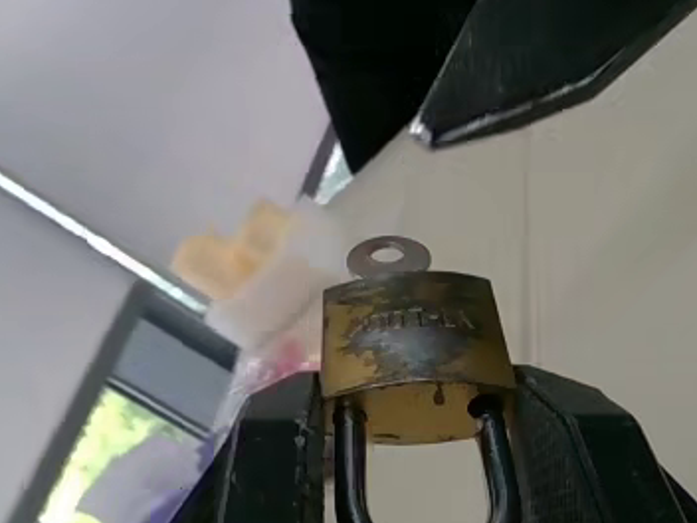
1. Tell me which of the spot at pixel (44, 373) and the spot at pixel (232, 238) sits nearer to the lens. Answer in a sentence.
It looks like the spot at pixel (232, 238) is nearer.
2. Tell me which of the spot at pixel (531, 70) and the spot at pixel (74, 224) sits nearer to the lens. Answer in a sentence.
It looks like the spot at pixel (531, 70) is nearer.
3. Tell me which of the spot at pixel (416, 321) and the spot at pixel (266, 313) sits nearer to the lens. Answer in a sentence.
It looks like the spot at pixel (416, 321) is nearer.
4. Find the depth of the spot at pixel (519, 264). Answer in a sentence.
The spot at pixel (519, 264) sits about 40.8 centimeters away.
